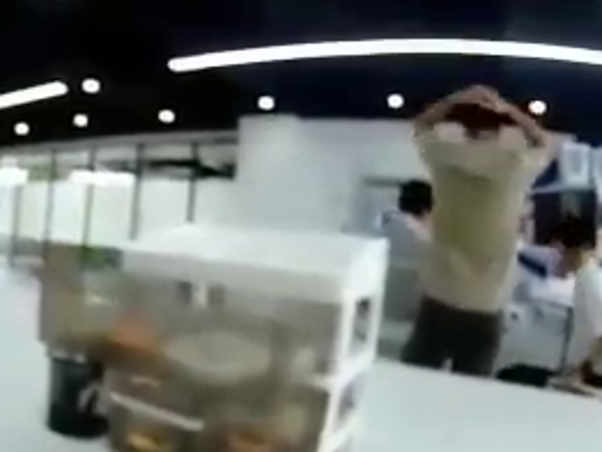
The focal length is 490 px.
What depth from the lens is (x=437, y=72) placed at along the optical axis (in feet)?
14.731

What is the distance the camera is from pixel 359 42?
11.541 ft

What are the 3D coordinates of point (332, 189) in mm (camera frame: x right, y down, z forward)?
(344, -389, 5255)

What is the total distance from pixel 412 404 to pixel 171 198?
193.13 inches

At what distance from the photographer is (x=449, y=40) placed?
334.4cm

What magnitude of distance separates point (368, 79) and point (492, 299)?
3516mm

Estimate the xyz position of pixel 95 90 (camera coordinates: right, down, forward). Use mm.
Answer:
(-2184, -1554, 4918)

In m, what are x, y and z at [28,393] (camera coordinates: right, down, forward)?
(-0.358, 0.231, 0.555)

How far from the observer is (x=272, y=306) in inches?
15.35

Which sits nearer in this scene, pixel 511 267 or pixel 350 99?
pixel 511 267

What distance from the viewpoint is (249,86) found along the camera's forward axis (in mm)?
5109

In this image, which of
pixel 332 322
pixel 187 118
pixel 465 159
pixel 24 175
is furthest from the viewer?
pixel 187 118

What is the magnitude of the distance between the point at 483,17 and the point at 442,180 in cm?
222.7

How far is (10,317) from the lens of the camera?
0.985 meters

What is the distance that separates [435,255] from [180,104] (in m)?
4.297

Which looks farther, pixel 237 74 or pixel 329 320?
pixel 237 74

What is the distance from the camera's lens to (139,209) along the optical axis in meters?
5.210

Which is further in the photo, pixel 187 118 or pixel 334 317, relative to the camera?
pixel 187 118

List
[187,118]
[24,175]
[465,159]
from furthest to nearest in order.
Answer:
[187,118]
[24,175]
[465,159]

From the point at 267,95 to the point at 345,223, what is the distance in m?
1.633

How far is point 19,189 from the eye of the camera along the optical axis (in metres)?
4.672

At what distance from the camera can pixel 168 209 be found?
534.5cm

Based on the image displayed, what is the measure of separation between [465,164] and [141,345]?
5.044ft
